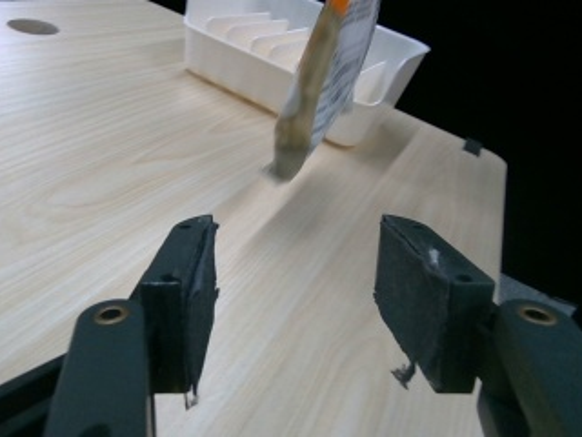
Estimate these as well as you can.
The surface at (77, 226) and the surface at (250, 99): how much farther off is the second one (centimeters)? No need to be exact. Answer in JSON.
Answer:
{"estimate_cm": 19}
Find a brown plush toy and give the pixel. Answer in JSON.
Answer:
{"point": null}
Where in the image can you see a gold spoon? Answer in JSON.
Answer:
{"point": null}
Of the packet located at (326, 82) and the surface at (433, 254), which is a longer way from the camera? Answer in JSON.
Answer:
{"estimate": "packet located at (326, 82)"}
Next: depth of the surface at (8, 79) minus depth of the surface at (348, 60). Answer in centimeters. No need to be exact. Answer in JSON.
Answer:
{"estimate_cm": 10}
